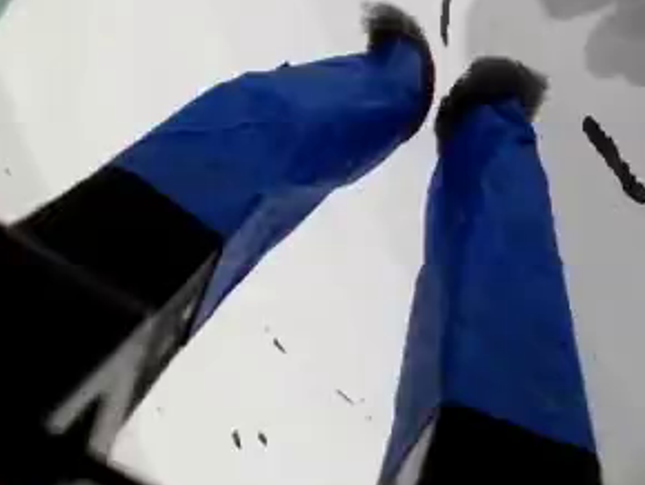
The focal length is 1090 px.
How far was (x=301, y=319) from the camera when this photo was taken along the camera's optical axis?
23.8cm

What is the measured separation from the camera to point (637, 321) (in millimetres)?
178

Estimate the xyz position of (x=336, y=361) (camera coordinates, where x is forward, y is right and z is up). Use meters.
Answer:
(0.233, 0.003, -0.025)

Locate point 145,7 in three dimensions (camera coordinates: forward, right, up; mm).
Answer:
(250, -40, 53)

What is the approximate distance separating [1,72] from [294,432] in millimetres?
127

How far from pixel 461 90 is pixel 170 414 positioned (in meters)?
0.13

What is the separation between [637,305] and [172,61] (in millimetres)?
122

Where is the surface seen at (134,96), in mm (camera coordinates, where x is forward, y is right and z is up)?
(261, -44, 34)

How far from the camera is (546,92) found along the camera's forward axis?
0.18 meters

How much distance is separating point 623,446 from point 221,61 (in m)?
0.12

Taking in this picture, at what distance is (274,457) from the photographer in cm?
25.6

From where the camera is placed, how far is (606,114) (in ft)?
0.57

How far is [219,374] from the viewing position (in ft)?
0.86

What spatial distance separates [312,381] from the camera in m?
0.24

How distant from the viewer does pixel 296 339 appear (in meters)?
0.24

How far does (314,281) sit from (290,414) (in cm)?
3.5

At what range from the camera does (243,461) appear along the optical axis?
26.5cm
